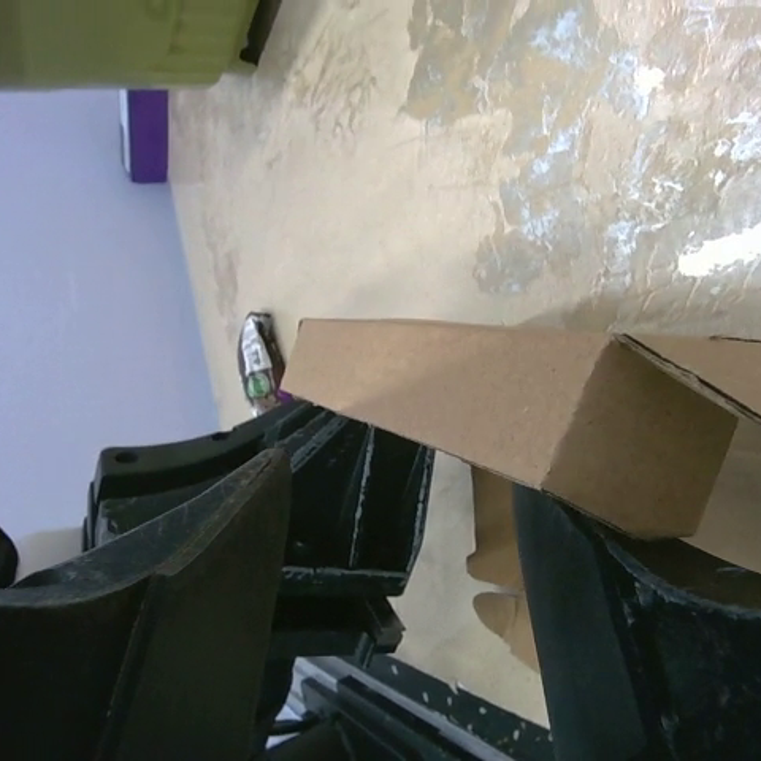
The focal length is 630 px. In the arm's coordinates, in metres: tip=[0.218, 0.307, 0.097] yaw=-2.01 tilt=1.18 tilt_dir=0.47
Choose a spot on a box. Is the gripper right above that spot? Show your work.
Box: pixel (752, 451)
Where the gripper would land: (644, 415)
Error right in the image ≈ 0.034 m
Error up in the image ≈ 0.000 m
Image right, in the arm's axes = (cos(yaw), sin(yaw)) = (cos(-2.01), sin(-2.01)) = (-0.425, -0.905)
Image up, in the arm's axes = (-sin(yaw), cos(yaw)) = (0.905, -0.425)
Move = error right * image right + error up * image up = 0.034 * (-0.425, -0.905) + 0.000 * (0.905, -0.425) = (-0.014, -0.031) m
New position = tip + move = (0.218, 0.307) + (-0.014, -0.031) = (0.204, 0.276) m
Length of the move = sqrt((-0.014)^2 + (-0.031)^2) = 0.034 m
Lined up (within 0.02 m)? 0.034 >= 0.02, so no
